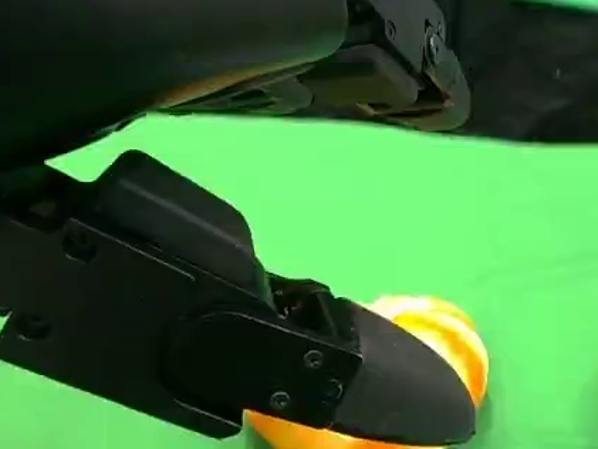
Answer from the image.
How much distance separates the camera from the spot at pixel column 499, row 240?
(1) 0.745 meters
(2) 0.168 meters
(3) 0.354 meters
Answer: 3
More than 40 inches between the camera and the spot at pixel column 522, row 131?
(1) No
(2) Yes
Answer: 1
